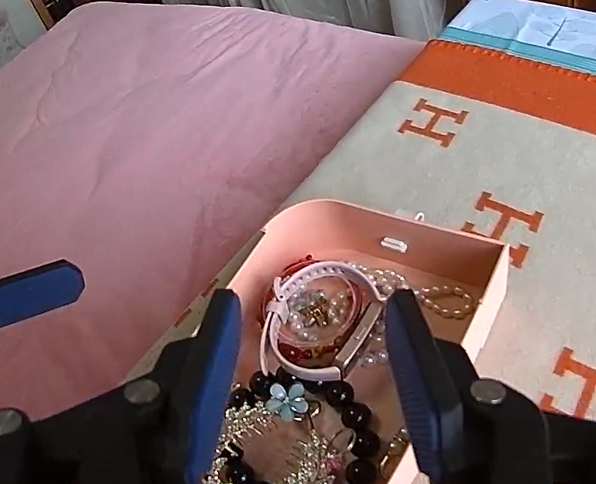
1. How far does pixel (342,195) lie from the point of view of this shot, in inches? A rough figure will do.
Around 13 inches.
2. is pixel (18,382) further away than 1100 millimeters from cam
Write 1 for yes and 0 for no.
0
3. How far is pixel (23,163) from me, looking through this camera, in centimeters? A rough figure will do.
Around 84 centimeters.
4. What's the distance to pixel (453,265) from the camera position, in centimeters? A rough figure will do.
Around 25 centimeters.
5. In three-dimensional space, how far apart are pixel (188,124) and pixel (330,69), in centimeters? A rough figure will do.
Around 24 centimeters.
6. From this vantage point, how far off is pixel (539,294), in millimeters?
Around 238 millimeters.
